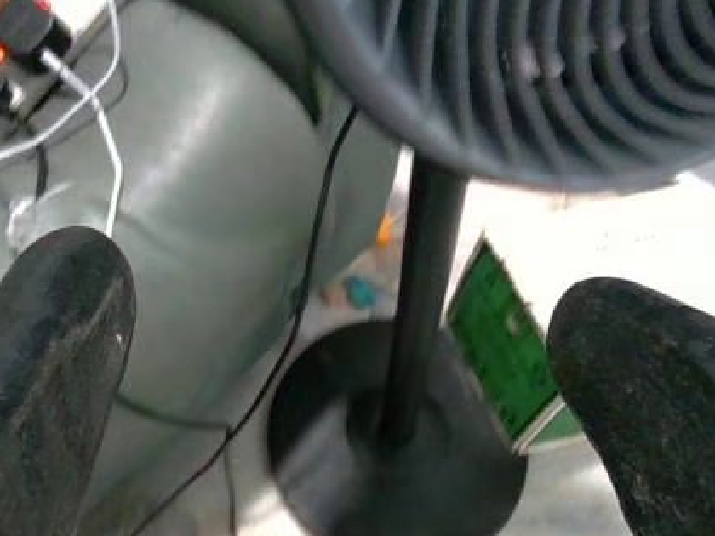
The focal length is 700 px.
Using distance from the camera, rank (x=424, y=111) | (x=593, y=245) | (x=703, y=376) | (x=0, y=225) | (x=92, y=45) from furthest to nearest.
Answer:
1. (x=593, y=245)
2. (x=92, y=45)
3. (x=0, y=225)
4. (x=424, y=111)
5. (x=703, y=376)

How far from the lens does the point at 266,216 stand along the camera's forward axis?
1.614ft

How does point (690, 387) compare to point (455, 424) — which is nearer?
point (690, 387)

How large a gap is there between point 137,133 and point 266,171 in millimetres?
96

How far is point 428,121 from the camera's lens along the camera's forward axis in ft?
0.636

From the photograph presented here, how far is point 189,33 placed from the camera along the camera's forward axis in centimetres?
52.1

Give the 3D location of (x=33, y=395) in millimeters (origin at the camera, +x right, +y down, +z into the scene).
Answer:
(-31, 12, 63)

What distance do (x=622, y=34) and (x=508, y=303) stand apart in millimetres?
542

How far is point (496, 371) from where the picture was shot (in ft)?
2.578

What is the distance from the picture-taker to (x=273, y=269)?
19.65 inches

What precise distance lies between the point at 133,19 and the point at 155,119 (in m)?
0.106

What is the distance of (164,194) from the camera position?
1.511 ft

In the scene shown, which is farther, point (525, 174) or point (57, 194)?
point (57, 194)

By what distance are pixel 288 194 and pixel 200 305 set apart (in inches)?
4.34

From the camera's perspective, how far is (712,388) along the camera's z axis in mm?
73

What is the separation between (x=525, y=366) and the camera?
2.403ft

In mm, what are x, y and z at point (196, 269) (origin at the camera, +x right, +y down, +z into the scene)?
(-109, 1, 460)

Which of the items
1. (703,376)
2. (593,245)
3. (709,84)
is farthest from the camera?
(593,245)

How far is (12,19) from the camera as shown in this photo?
482mm

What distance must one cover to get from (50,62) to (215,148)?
141 millimetres

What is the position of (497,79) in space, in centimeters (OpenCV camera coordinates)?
(4.0, -5.4, 20.0)

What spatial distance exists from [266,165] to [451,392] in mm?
437
